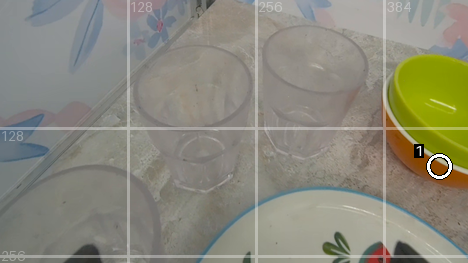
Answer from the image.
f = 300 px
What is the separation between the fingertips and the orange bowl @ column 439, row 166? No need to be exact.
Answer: approx 0.19 metres
